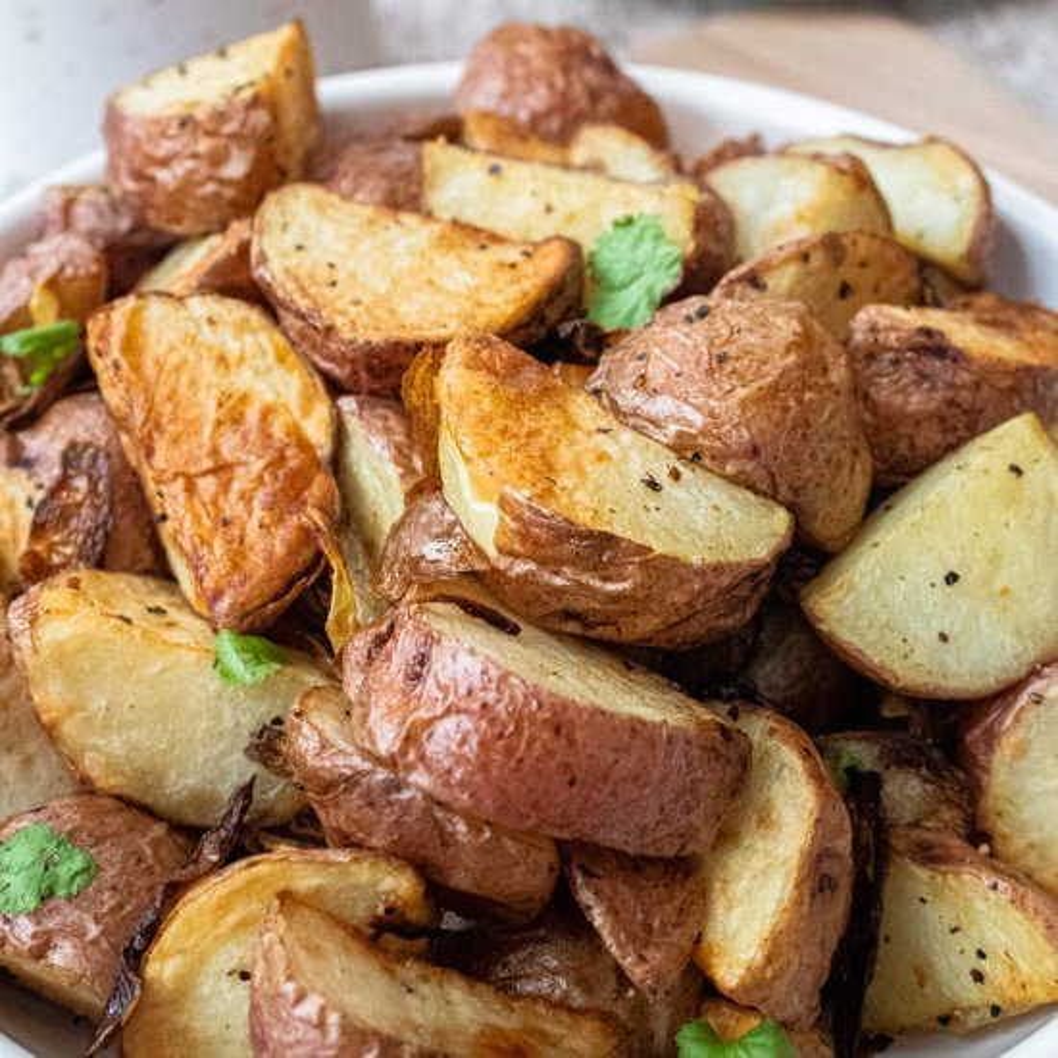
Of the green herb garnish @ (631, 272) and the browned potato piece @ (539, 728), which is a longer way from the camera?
My answer is the green herb garnish.

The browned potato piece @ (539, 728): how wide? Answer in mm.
Just about 25 mm.

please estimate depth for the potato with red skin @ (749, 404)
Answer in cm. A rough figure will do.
29 cm.

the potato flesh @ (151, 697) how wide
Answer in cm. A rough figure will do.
I'd estimate 3 cm.

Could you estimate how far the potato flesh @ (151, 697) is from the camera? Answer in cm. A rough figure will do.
30 cm.

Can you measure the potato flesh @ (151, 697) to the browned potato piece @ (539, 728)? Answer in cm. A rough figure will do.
Roughly 6 cm in a straight line.

